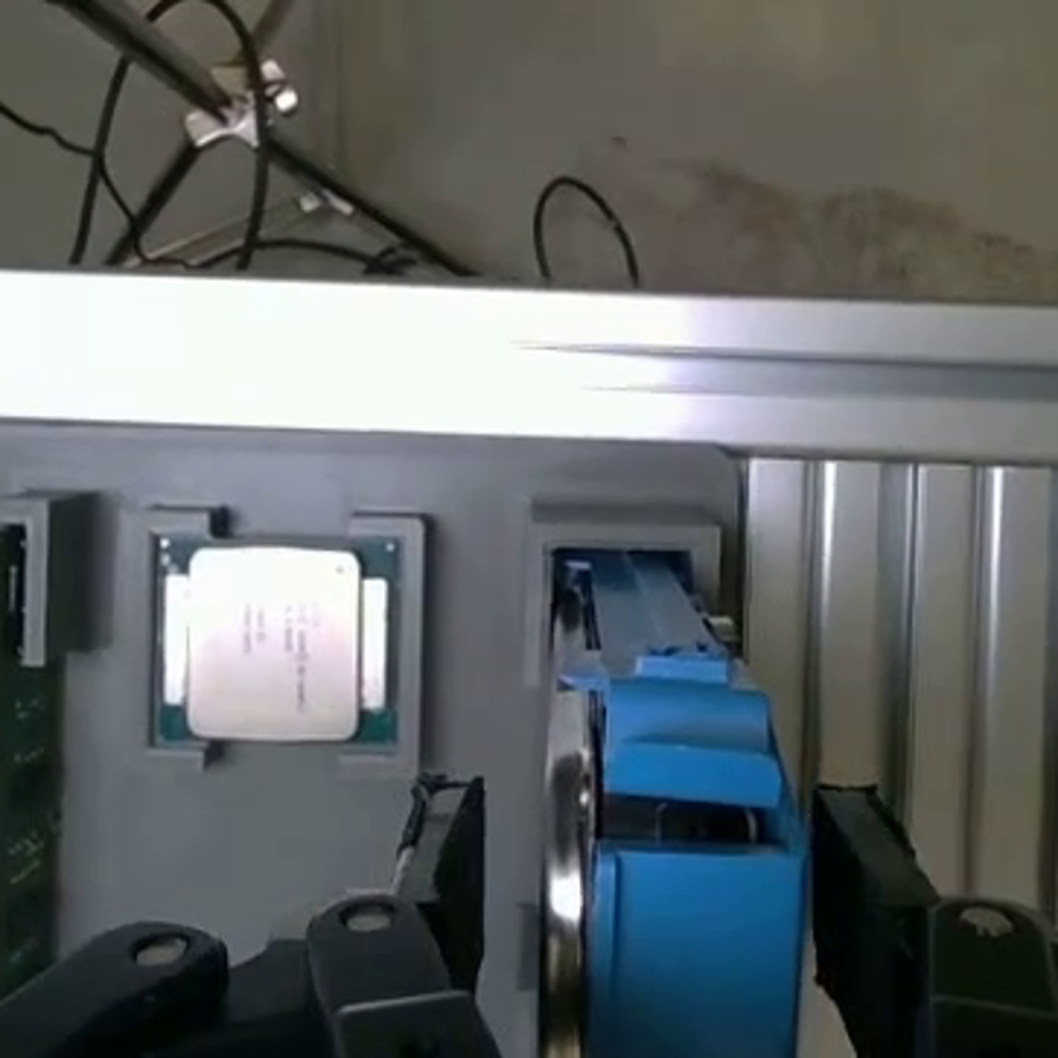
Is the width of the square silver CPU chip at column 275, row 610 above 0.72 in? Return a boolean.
True
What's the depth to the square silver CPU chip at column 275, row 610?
Approx. 24.8 cm
